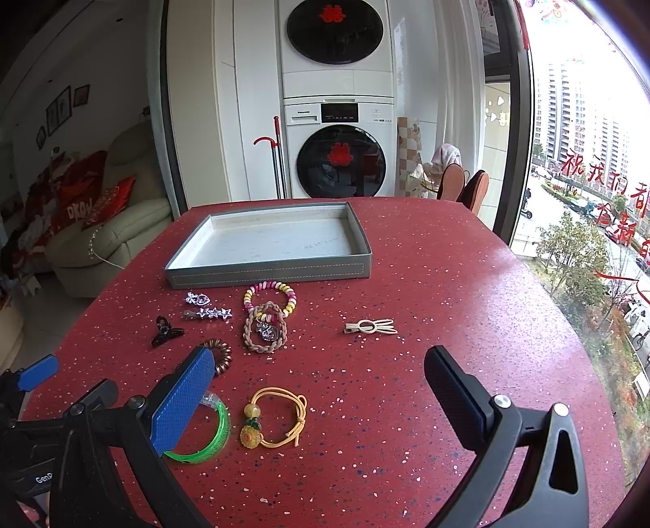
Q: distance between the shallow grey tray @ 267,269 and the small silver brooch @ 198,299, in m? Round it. Approximately 0.10 metres
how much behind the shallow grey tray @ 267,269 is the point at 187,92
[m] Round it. Approximately 0.49 metres
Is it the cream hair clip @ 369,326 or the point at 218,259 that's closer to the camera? The cream hair clip @ 369,326
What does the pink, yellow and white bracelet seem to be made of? It seems to be made of small colourful beads.
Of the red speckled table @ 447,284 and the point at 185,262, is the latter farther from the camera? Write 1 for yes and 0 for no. 1
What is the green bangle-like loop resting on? It is resting on the red speckled table.
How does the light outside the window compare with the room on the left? The view outside is very bright, while the room on the left is dim.
